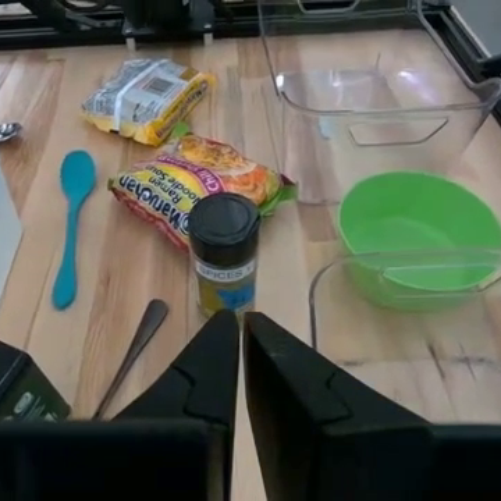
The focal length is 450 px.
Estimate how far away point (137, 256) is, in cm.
39.3
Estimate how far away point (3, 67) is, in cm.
62.0
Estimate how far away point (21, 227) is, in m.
0.424
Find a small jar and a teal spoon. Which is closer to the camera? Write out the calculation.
Small jar: at (224, 216), depth ≈ 27.3 cm
Teal spoon: at (77, 169), depth ≈ 45.5 cm
Depths: 27.3 < 45.5
Closer: small jar
